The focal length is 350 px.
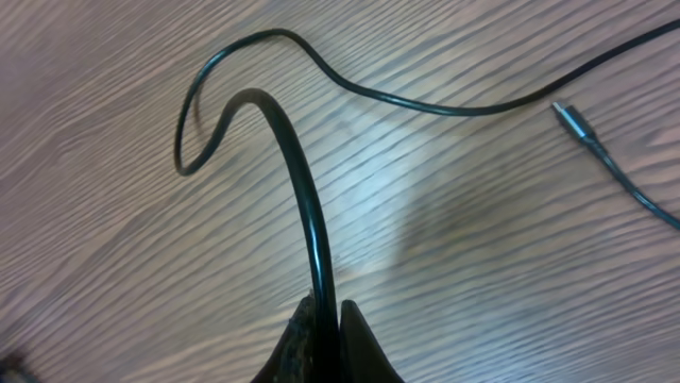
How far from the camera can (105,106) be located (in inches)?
11.34

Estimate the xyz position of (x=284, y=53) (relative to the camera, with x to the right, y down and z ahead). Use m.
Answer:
(-0.039, -0.099, 0.250)

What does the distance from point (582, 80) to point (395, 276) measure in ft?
0.561

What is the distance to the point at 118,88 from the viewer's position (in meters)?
0.284

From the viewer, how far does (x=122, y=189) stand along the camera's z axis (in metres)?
0.290

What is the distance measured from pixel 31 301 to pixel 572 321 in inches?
17.76

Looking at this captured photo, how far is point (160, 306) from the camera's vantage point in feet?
0.948

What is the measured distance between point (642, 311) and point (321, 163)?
0.223 metres

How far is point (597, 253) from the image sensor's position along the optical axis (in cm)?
21.3

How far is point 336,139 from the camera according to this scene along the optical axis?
0.806 ft

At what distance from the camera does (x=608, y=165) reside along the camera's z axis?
20.7 centimetres

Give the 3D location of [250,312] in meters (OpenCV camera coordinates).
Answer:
(-0.068, 0.096, 0.270)

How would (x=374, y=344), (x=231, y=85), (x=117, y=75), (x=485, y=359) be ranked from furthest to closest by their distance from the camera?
(x=117, y=75)
(x=231, y=85)
(x=485, y=359)
(x=374, y=344)

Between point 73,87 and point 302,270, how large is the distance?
25.2cm

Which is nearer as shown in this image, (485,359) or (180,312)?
(485,359)

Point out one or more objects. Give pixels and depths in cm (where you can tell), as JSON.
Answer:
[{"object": "loose cable", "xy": [316, 234]}, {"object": "table", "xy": [129, 310], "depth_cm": 29.7}, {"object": "small plug", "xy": [574, 119], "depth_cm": 20.8}]

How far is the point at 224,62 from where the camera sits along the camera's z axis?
26.1 centimetres

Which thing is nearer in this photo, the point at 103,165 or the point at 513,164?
the point at 513,164
